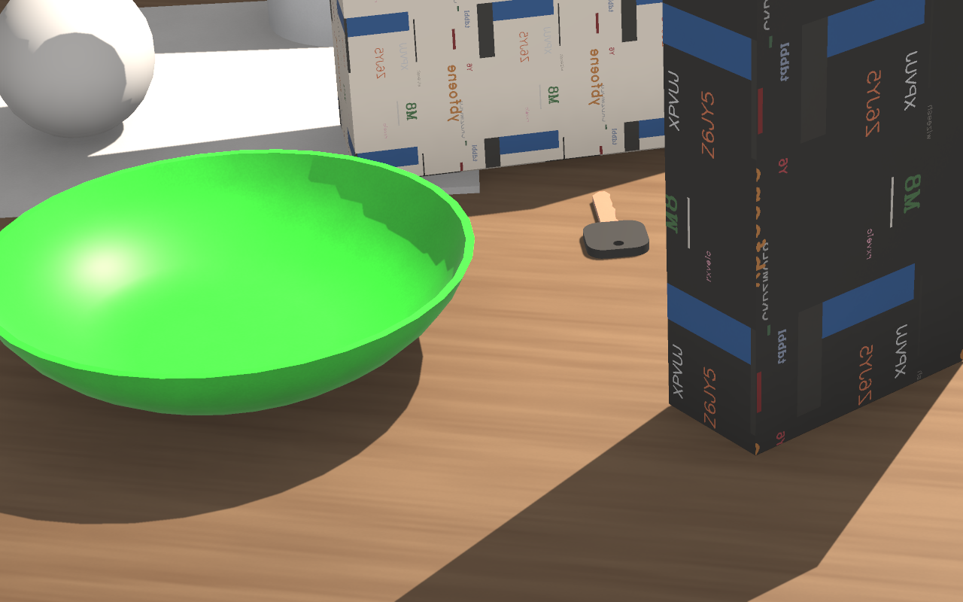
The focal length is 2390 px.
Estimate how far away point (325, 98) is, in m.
1.01
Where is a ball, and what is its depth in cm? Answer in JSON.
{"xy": [74, 63], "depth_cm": 94.3}
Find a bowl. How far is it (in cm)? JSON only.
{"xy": [229, 278], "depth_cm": 86.2}
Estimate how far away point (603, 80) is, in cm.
92.8
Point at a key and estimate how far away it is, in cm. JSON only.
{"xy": [613, 232], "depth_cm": 88.1}
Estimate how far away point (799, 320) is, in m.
0.73
